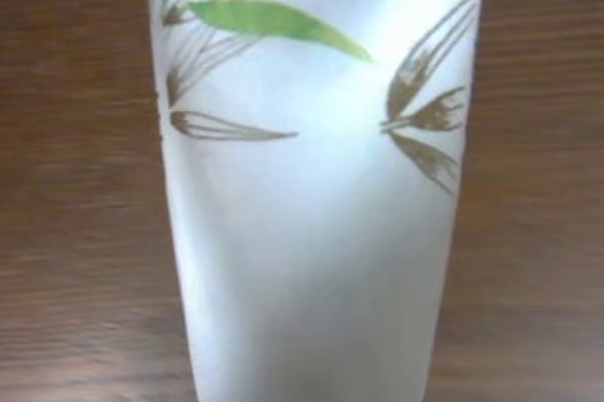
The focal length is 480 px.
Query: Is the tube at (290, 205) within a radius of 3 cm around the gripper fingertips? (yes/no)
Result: No.
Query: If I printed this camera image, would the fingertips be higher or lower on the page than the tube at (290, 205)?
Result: Lower.
